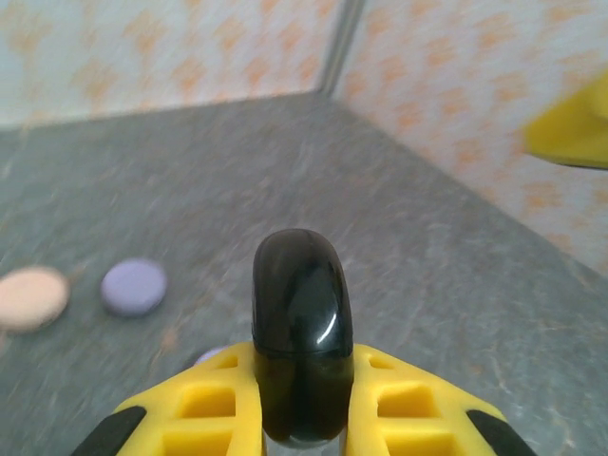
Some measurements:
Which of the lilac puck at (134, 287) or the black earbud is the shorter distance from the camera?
the black earbud

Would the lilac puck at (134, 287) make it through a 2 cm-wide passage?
no

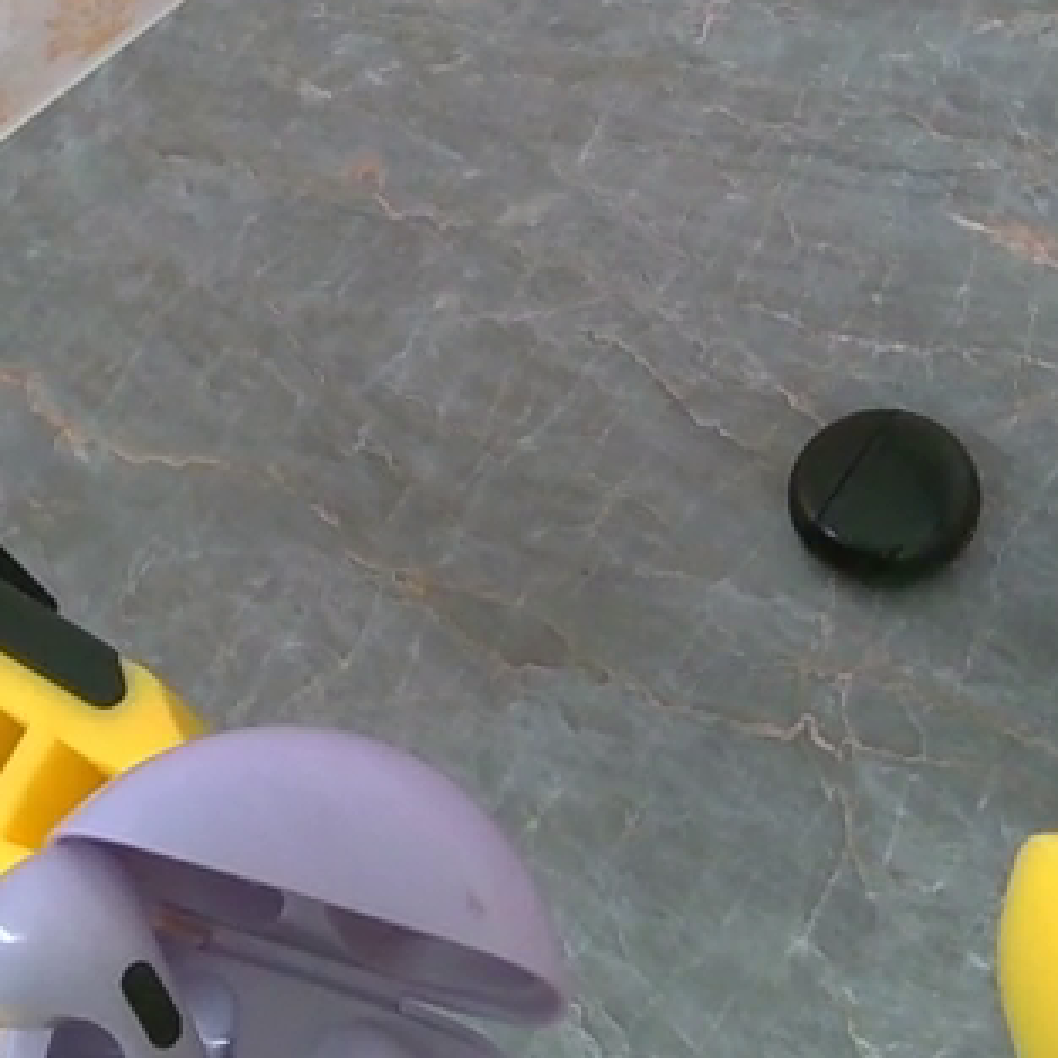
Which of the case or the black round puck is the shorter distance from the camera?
the case

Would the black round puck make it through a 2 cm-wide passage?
no

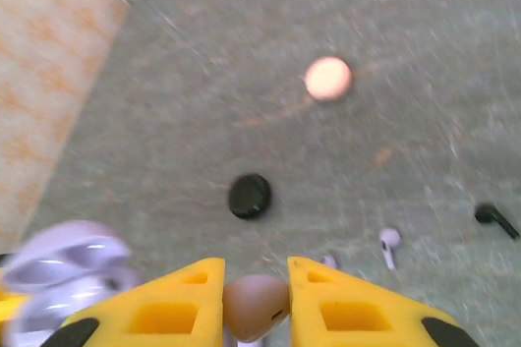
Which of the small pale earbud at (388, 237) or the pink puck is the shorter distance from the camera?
the small pale earbud

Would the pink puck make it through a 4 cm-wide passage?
no

